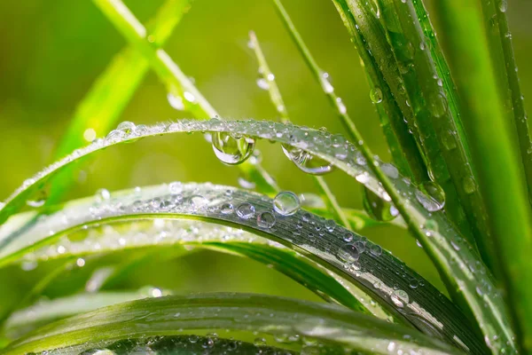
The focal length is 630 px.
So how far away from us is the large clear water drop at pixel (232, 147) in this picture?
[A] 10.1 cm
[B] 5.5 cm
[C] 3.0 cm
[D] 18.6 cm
[B] 5.5 cm
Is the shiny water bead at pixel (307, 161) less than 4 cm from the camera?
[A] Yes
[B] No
[B] No
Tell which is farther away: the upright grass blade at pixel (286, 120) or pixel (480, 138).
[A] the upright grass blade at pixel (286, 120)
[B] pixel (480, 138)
[A] the upright grass blade at pixel (286, 120)
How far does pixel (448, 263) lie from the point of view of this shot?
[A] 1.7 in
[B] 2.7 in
[A] 1.7 in
